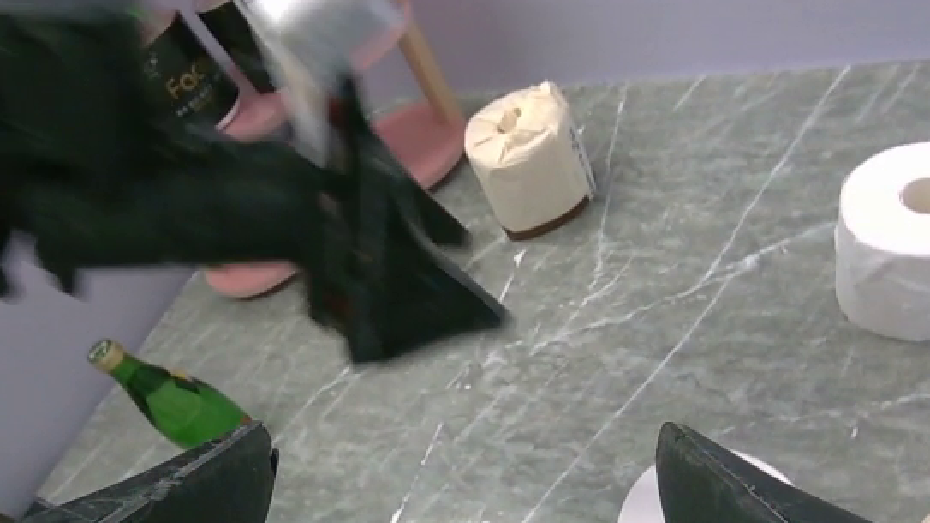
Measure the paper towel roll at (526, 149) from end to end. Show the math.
True size ≈ 14.2 cm
Edge pixels: (502, 97), (561, 223)
Size in the image = sqrt((561 - 502)^2 + (223 - 97)^2) = 139 px
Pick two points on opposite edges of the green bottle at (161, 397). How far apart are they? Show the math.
True size ≈ 5.1 cm
Edge pixels: (147, 419), (178, 373)
Size in the image = sqrt((178 - 147)^2 + (419 - 373)^2) = 55 px
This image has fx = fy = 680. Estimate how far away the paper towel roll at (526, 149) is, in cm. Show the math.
Depth = focal length * true size / size in the image = 680 * 14.2 / 139 = 69.5 cm
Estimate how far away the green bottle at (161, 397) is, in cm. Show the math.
Depth = focal length * true size / size in the image = 680 * 5.1 / 55 = 63.1 cm
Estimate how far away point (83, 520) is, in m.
0.088
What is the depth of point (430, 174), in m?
0.828
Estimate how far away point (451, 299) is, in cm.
32.2
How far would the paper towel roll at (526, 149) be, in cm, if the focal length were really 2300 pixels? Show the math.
Depth = focal length * true size / size in the image = 2300 * 14.2 / 139 = 235.0 cm
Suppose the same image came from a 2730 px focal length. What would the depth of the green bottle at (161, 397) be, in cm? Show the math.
Depth = focal length * true size / size in the image = 2730 * 5.1 / 55 = 253.1 cm
